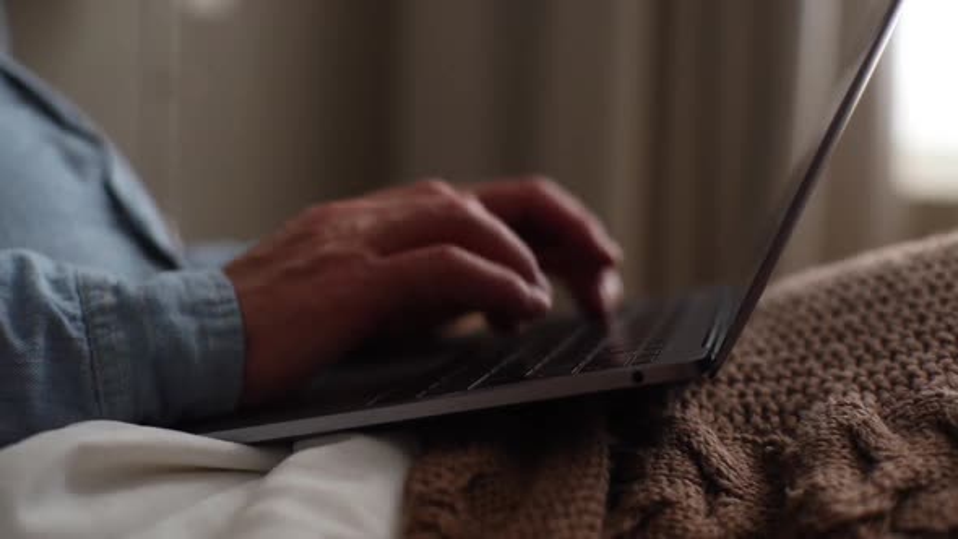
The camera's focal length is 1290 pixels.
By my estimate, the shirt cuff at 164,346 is 44.1 centimetres from the camera.
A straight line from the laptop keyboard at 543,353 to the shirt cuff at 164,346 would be 13.9 centimetres long.
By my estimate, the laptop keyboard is 48.7 centimetres from the camera.
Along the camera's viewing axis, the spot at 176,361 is 44.0 centimetres out.
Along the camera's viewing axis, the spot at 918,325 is 42.7 centimetres out.
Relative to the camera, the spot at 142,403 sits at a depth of 43.6 centimetres.
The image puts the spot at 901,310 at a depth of 43.7 centimetres.
